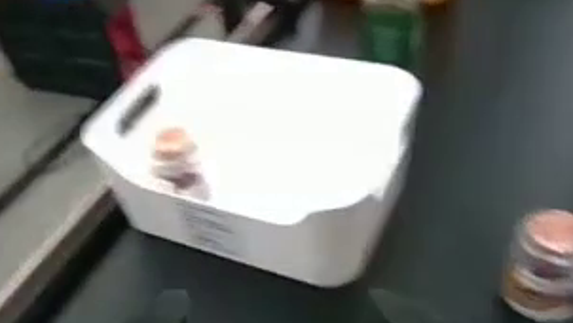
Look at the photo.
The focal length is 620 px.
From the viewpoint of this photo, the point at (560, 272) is 33.6 cm away.
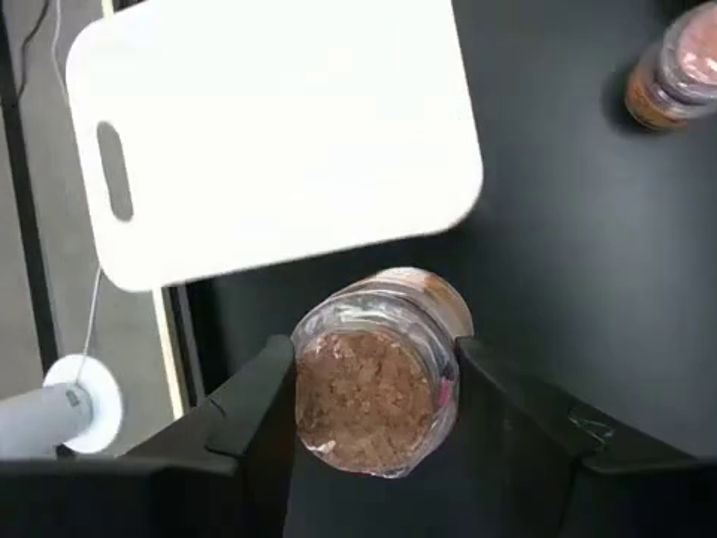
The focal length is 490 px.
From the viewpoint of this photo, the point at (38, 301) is 144.0 cm away.
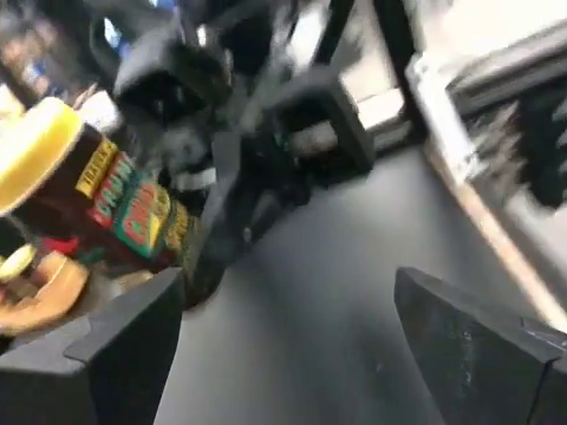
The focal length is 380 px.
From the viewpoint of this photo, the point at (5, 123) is 262.4 cm away.
